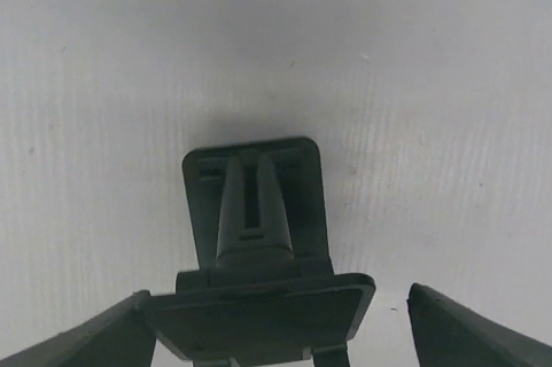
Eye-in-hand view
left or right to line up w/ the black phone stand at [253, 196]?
left
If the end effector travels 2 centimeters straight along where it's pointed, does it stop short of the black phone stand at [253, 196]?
yes
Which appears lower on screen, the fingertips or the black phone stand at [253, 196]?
the fingertips
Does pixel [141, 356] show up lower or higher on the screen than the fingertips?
lower
